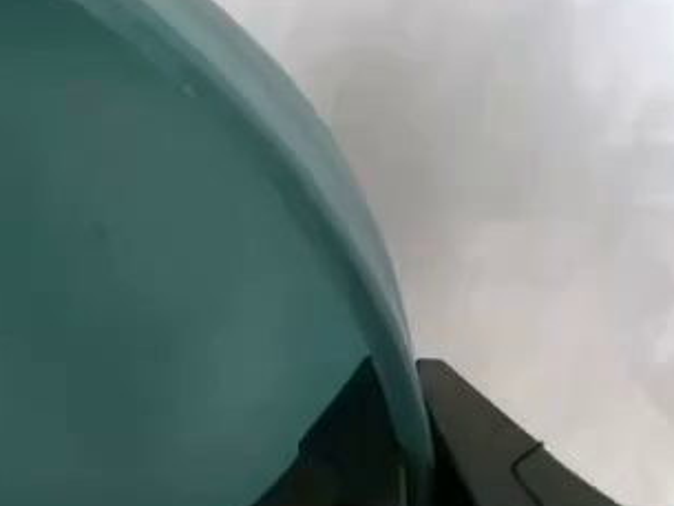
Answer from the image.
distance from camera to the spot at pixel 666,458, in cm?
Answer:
Roughly 19.5 cm.
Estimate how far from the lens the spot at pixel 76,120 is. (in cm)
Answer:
Approximately 11.3 cm.
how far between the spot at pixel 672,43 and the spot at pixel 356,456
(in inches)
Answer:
My estimate is 5.8 in.
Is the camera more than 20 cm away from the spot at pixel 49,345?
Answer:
No.
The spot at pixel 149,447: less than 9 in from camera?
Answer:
Yes.
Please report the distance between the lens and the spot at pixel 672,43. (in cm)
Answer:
The camera is 17.5 cm from the spot at pixel 672,43.
